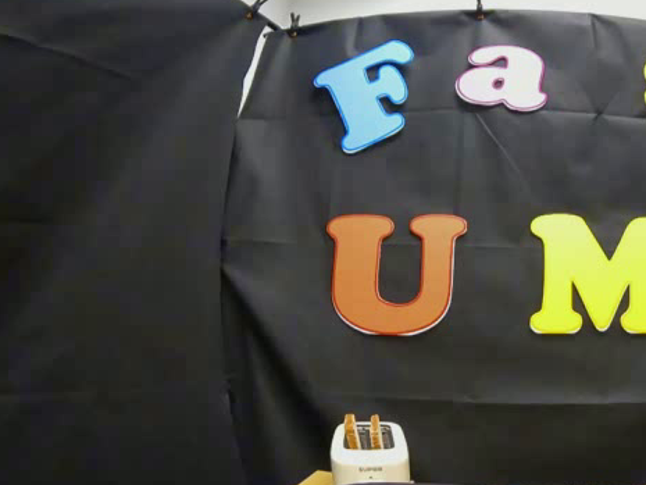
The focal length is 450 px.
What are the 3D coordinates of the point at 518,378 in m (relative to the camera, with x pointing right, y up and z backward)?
(0.409, -0.332, -0.835)

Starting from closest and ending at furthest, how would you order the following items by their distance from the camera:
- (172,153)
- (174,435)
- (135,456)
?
(135,456) → (174,435) → (172,153)

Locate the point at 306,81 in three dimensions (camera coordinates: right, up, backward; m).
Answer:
(-0.083, 0.505, -1.178)

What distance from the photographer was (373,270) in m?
1.00

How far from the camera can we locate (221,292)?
3.539 ft

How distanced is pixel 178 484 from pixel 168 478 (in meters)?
0.03

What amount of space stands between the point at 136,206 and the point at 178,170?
0.14 meters

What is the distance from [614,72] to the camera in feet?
2.89

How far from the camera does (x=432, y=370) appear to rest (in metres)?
0.90

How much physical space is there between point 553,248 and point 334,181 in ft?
1.81

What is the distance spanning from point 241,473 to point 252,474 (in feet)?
0.11

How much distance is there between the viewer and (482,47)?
3.365ft

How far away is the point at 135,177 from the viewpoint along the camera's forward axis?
36.10 inches

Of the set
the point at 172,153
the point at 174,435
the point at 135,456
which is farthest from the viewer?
the point at 172,153

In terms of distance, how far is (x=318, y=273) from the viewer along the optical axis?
40.77 inches

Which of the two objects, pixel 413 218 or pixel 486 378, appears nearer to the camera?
pixel 486 378

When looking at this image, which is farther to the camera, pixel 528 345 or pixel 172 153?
pixel 172 153

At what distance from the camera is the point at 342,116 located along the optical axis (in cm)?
111.7

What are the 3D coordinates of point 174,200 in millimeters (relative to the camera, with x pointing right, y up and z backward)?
(-354, 116, -991)

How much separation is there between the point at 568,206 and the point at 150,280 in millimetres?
945

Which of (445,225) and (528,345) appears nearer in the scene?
(528,345)

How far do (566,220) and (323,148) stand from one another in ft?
2.06

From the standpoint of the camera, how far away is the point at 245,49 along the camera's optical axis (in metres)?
1.15
